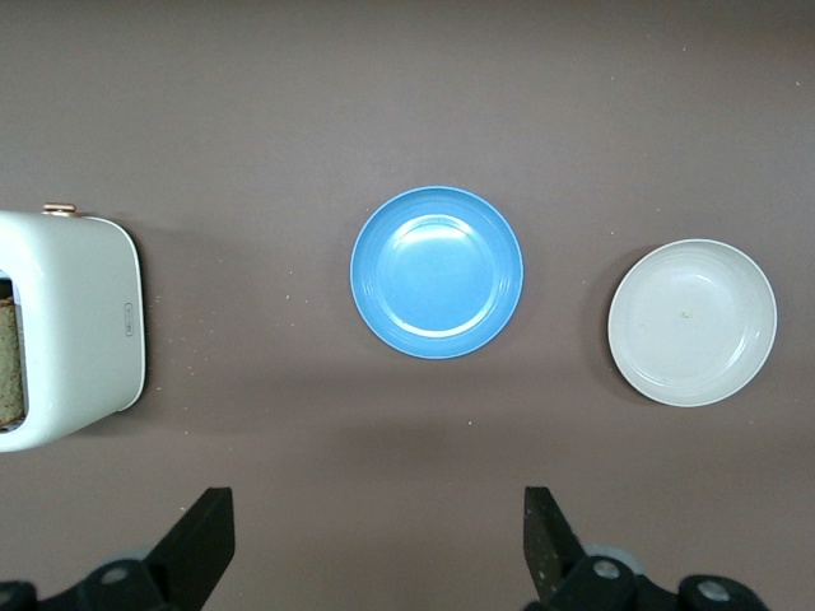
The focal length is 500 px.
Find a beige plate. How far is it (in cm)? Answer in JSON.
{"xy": [692, 322], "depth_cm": 59.0}
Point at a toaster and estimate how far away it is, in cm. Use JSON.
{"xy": [69, 331], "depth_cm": 46.1}
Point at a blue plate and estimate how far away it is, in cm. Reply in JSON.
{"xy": [437, 271], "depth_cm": 58.5}
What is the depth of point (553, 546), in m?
0.12
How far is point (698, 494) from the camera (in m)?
0.62
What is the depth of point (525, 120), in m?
0.58
